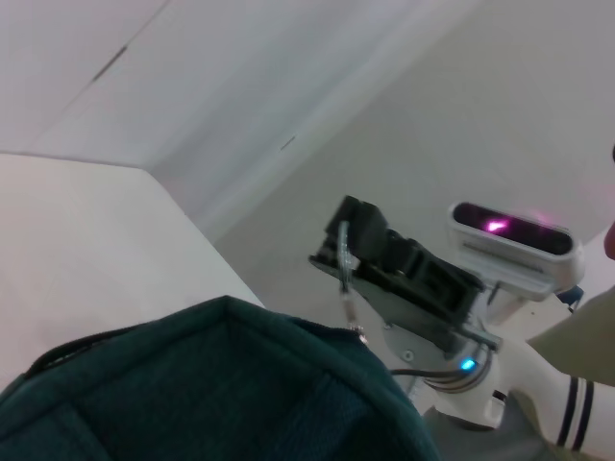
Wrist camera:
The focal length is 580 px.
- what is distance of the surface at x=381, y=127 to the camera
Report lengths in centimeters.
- 154cm.
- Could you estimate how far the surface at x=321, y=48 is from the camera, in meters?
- 0.90m.
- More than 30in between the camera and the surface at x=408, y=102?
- Yep.
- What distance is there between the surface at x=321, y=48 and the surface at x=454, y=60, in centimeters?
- 72cm.
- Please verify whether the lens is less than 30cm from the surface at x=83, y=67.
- Nope.
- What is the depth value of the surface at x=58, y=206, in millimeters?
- 562mm.
